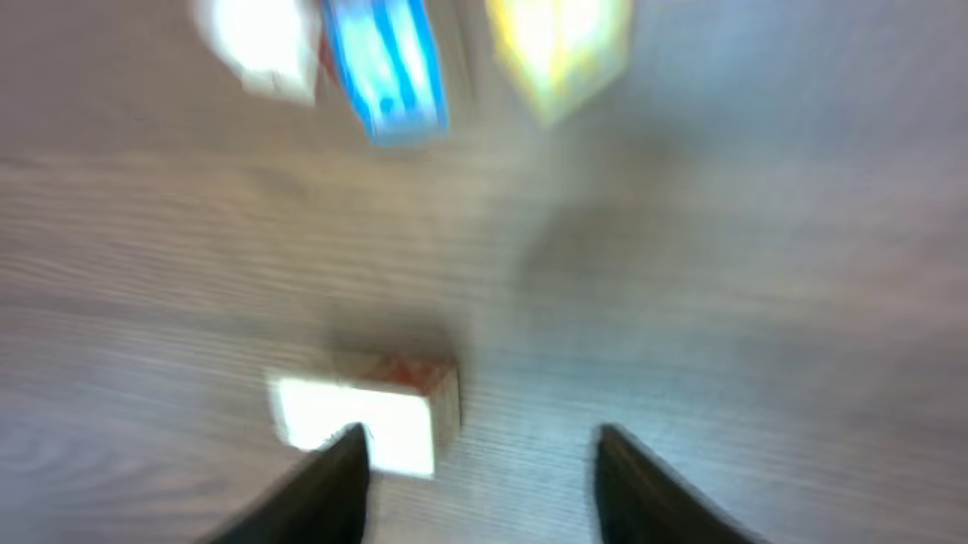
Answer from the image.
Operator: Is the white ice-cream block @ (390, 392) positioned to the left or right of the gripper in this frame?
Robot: left
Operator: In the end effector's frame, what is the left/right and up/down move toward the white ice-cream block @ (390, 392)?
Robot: left: 3.1 centimeters and down: 3.9 centimeters
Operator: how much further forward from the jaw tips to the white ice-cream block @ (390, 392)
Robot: 6.6 centimeters
